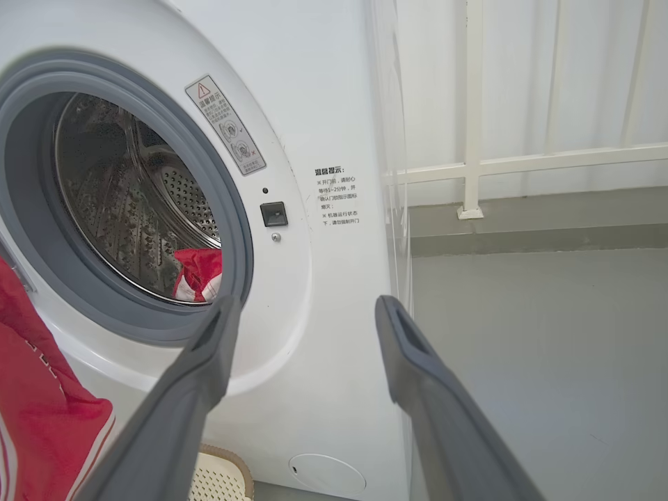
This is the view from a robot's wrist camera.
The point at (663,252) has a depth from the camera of 85.0 centimetres.
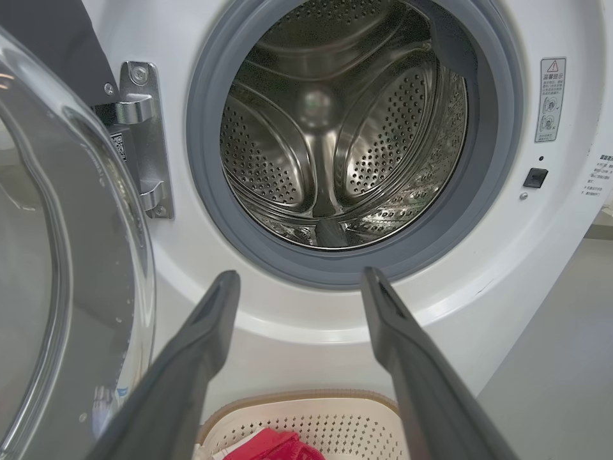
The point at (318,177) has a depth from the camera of 67.7 centimetres.
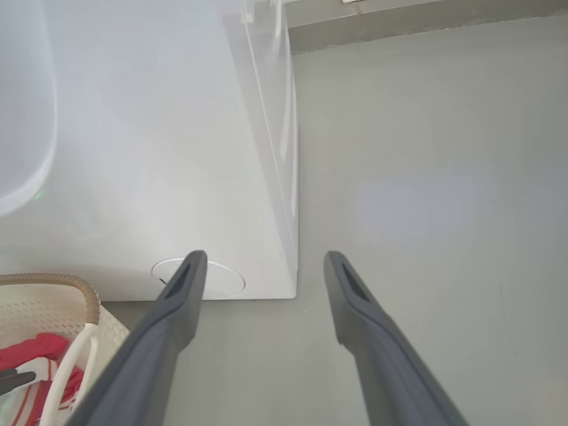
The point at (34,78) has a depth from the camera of 15.2 centimetres.
